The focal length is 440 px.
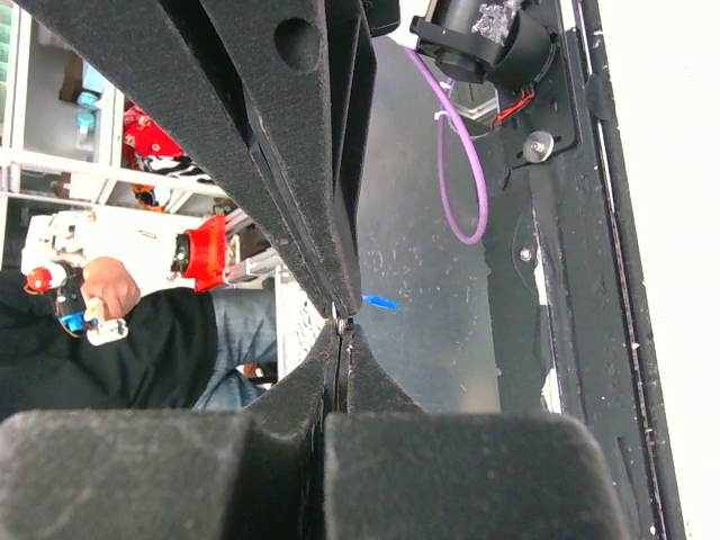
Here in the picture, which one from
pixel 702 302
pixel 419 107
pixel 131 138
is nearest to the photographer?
pixel 702 302

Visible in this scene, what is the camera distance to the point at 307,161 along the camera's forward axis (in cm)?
9.2

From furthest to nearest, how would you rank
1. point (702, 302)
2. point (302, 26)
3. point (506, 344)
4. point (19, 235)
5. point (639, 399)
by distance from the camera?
point (19, 235) → point (506, 344) → point (639, 399) → point (702, 302) → point (302, 26)

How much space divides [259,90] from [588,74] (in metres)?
0.401

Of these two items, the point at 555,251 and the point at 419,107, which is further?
the point at 419,107

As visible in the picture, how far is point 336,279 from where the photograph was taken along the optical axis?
119mm

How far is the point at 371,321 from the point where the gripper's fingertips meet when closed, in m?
0.452

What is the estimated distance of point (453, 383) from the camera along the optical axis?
1.579 feet

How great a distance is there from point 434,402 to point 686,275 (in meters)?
0.281

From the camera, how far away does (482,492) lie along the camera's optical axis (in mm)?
30

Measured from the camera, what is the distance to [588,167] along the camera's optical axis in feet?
1.246

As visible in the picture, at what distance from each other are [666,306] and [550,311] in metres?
0.092

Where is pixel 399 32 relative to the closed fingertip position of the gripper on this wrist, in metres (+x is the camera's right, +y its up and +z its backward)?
(0.035, 0.210, -0.198)

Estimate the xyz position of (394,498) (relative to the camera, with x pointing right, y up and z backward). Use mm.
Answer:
(2, -15, -29)

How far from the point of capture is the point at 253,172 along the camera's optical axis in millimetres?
93

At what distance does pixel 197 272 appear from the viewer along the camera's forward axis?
0.972m

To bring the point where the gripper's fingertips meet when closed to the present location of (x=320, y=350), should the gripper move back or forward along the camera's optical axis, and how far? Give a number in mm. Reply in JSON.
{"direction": "back", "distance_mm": 33}

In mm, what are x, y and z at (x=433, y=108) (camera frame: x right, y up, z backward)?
(84, 196, -526)

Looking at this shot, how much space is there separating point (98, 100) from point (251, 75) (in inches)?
91.23

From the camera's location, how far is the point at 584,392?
372 millimetres

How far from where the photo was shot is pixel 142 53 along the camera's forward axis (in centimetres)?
7.2

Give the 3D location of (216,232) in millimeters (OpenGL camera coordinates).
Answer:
(-322, 88, -969)

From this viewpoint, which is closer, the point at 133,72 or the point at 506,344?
the point at 133,72

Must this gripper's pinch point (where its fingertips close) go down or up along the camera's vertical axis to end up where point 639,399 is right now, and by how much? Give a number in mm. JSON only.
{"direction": "down", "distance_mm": 80}

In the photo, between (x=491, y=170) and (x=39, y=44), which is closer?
(x=491, y=170)

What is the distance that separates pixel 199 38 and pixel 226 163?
0.024m

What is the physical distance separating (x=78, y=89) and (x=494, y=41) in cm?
220.2
